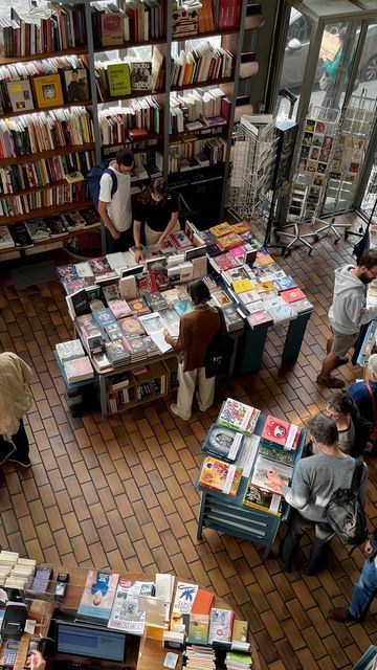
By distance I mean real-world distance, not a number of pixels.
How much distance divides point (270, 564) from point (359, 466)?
1.64m

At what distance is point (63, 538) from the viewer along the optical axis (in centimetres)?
591

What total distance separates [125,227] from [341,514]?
424 cm

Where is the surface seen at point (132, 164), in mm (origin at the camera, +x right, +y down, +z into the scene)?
(-585, -1775, 6934)

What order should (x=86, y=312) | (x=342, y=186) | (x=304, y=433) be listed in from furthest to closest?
(x=342, y=186)
(x=86, y=312)
(x=304, y=433)

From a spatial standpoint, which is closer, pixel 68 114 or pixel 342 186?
pixel 68 114

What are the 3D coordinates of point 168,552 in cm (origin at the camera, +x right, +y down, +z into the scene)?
(-18, 192, 588)

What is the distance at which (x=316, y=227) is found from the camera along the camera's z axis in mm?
9234

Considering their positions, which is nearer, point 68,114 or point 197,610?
point 197,610

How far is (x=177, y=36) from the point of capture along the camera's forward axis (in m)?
7.15

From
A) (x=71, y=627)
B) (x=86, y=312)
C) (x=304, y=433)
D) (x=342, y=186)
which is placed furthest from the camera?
(x=342, y=186)

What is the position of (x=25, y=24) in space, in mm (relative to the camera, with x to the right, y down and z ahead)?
(-1558, -2971, 6359)

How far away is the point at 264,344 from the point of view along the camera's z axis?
285 inches

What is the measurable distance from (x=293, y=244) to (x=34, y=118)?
3669 millimetres

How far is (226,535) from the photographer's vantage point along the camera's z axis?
6.02m

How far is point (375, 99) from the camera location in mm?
8180

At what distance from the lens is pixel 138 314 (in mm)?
6855

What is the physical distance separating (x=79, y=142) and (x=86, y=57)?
91cm

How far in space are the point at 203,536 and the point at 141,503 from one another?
0.66 m

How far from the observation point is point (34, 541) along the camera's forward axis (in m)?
5.87

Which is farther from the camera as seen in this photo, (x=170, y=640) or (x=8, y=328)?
(x=8, y=328)

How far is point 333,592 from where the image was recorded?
5719 mm

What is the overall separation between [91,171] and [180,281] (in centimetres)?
162
